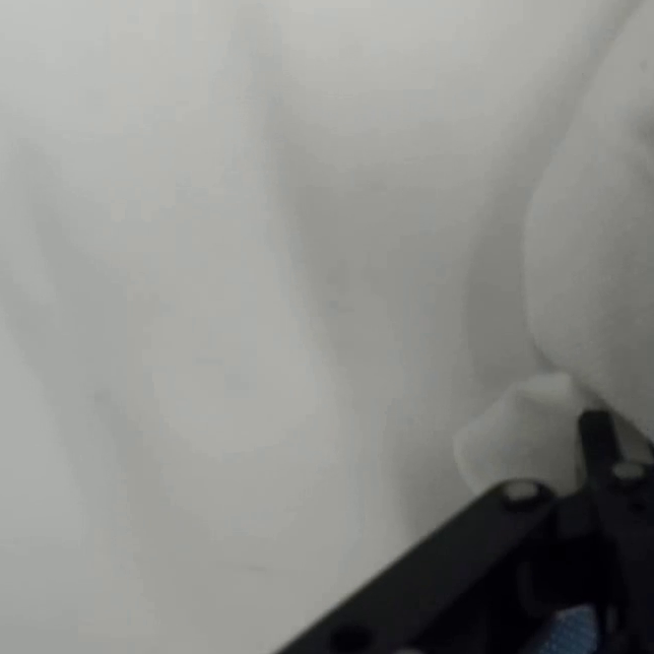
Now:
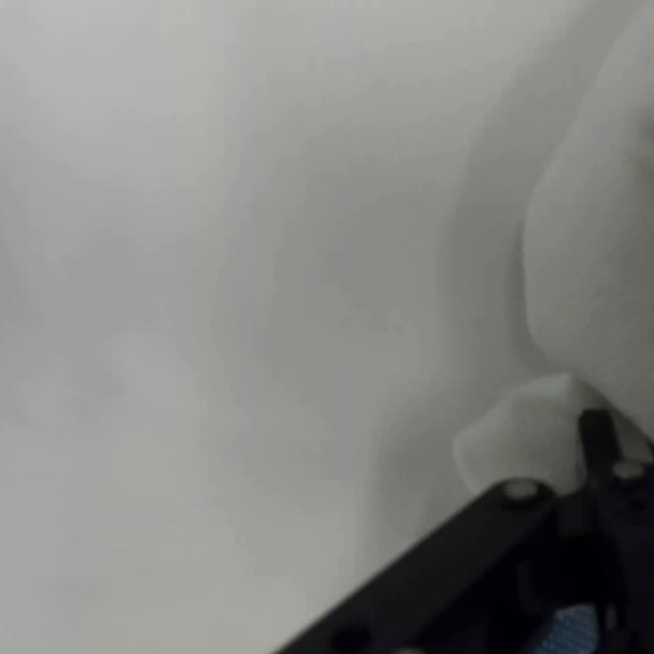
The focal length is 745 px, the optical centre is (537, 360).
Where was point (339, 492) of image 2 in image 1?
out of view
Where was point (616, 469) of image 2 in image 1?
on the gripper
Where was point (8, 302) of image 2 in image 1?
[311, 29]
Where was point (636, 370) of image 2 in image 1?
moved
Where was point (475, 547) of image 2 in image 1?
on the gripper
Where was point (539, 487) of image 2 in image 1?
on the gripper
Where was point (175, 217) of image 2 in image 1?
out of view
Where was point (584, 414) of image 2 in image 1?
on the gripper
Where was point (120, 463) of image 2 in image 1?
[497, 182]
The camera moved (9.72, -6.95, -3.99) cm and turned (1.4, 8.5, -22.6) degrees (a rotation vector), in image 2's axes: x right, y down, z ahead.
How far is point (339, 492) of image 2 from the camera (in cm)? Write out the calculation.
Same point in image 1: out of view, so can't triangulate
Depth ≈ 19.8 cm
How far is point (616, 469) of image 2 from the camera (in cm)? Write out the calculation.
Same point in image 1: it moves with the camera, so can't triangulate
Depth ≈ 12.9 cm
